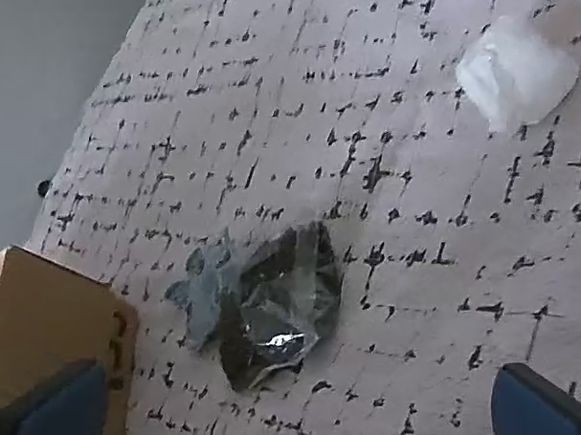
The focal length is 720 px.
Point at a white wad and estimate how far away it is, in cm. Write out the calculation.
Location: (516, 76)
Opposite edges: (478, 39), (551, 113)
Apparent size = √((551 - 478)² + (113 - 39)²) = 104 px
True size ≈ 4.3 cm
Distance from the camera = focal length × true size / apparent size = 720 × 4.3 / 104 = 29.8 cm
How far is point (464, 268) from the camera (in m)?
0.281
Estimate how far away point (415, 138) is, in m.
0.340
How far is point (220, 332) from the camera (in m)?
0.348
